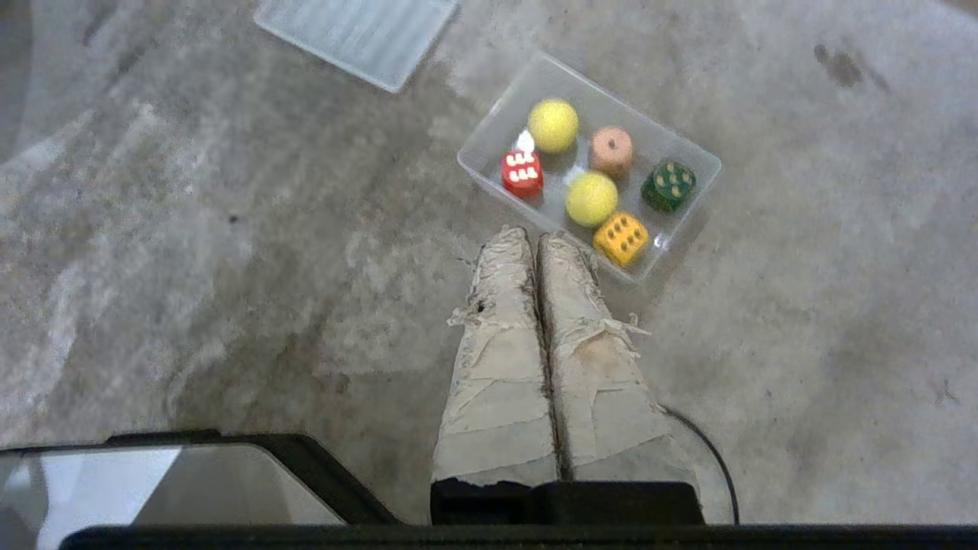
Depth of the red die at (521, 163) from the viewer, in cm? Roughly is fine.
60 centimetres
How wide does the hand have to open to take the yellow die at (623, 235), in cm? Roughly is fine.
5 centimetres
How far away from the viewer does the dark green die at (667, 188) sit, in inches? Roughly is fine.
23 inches
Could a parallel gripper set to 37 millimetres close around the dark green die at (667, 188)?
No
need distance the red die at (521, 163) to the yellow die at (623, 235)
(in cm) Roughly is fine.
15 centimetres
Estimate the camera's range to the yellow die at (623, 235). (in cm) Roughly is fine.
57 centimetres
